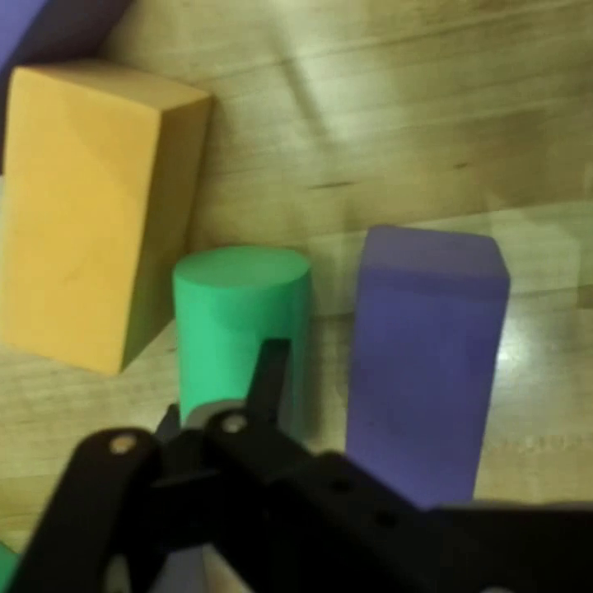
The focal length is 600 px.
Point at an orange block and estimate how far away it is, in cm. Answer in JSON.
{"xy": [107, 124], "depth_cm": 14.2}
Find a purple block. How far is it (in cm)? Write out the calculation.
Location: (433, 274)
Endpoints: (352, 361), (493, 375)
Apparent size = √((493 - 352)² + (375 - 361)²) = 142 px
Actual size ≈ 3.4 cm
Depth = focal length × actual size / apparent size = 600 × 3.4 / 142 = 14.4 cm
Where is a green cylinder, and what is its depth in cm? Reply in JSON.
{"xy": [239, 285], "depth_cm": 15.4}
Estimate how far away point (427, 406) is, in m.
0.150
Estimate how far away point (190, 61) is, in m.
0.173
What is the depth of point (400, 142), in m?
0.173
